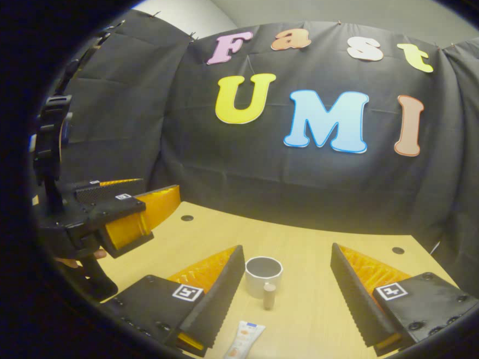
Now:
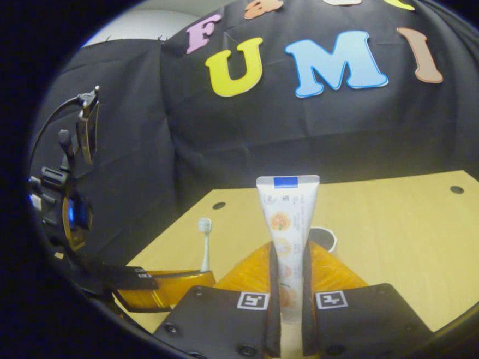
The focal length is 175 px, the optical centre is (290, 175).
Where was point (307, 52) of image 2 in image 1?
[308, 103]
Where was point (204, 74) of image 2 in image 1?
[213, 92]
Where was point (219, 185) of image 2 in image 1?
[191, 199]
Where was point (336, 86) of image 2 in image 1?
[320, 144]
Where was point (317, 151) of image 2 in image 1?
[284, 195]
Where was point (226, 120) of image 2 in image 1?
[216, 144]
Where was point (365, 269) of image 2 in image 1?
[298, 297]
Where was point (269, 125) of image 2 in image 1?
[251, 161]
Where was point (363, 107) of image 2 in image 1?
[336, 167]
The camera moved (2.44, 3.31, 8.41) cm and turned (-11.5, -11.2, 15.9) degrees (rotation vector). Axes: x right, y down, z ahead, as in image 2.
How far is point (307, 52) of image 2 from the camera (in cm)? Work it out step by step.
Same point in image 1: (308, 103)
Lens distortion: too large to triangulate
Depth by eye ≈ 49.7 cm
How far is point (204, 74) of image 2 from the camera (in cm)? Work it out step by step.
Same point in image 1: (213, 92)
Lens distortion: too large to triangulate
Depth by eye ≈ 64.5 cm
